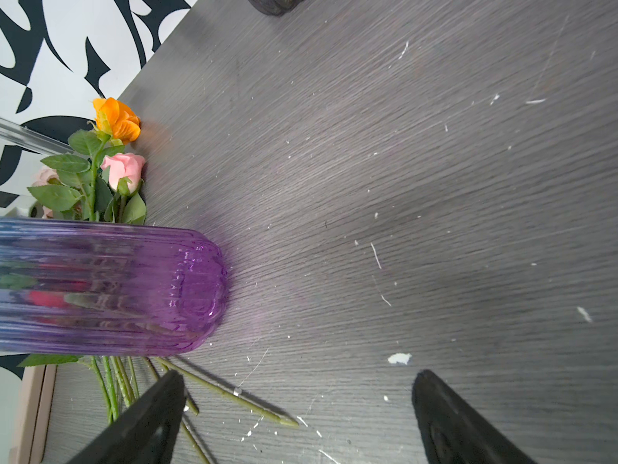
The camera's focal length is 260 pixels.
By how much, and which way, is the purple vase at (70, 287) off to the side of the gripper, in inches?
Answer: left 5.9
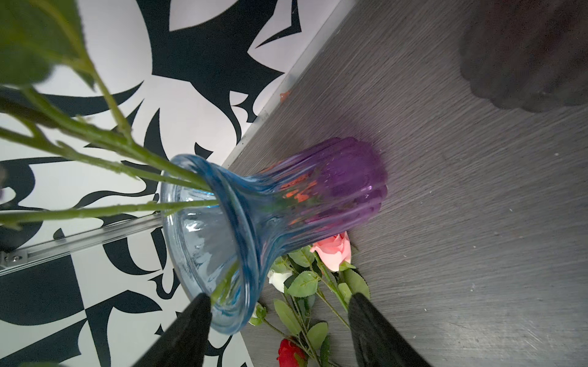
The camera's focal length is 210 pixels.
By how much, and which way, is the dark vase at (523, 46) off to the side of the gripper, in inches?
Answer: right 7.7
